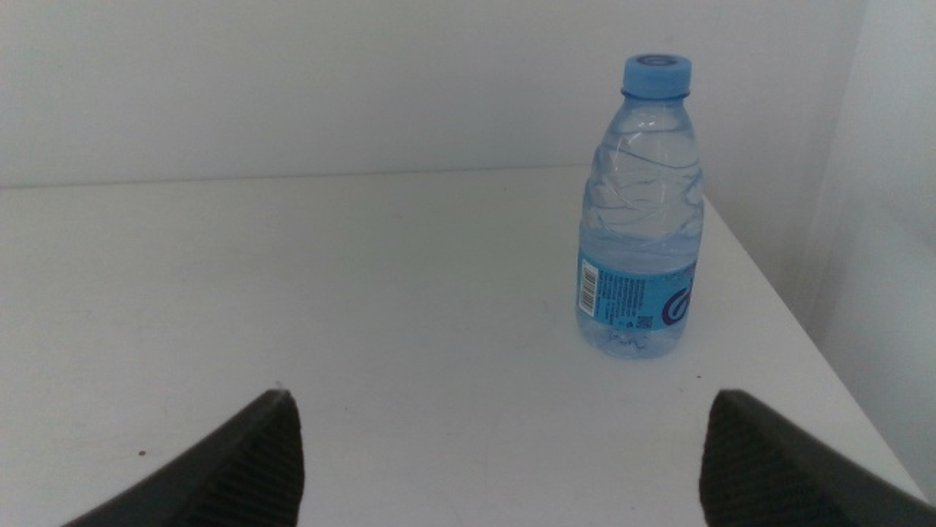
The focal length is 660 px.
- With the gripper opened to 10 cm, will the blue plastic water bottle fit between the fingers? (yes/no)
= yes
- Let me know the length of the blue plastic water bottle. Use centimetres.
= 16.8
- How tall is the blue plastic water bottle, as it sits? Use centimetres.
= 17.2
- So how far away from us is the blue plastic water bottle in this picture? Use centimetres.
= 34.4
